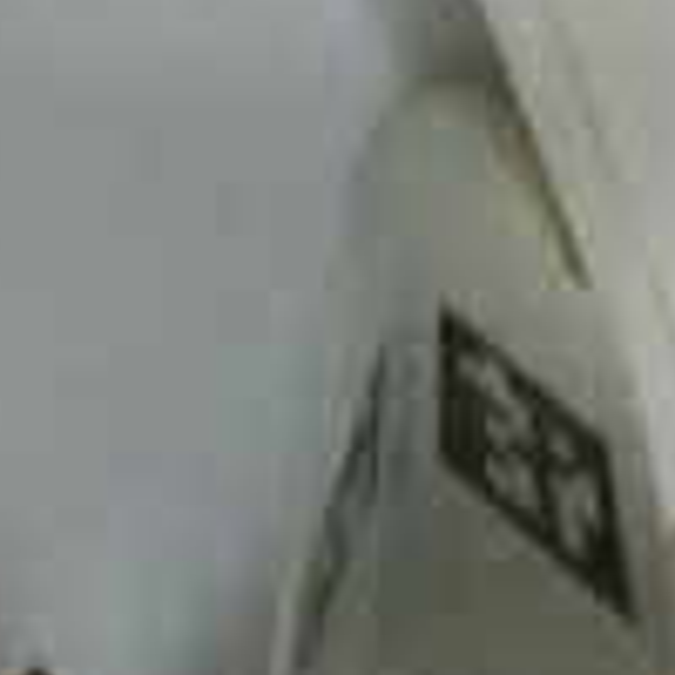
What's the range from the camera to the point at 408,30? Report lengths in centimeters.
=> 15.7cm
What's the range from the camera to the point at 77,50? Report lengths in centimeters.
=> 16.1cm
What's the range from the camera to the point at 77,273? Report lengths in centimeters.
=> 16.9cm
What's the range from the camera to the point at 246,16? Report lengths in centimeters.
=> 15.8cm
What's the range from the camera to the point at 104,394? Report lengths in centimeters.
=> 17.3cm
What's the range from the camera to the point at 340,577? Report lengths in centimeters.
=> 8.8cm
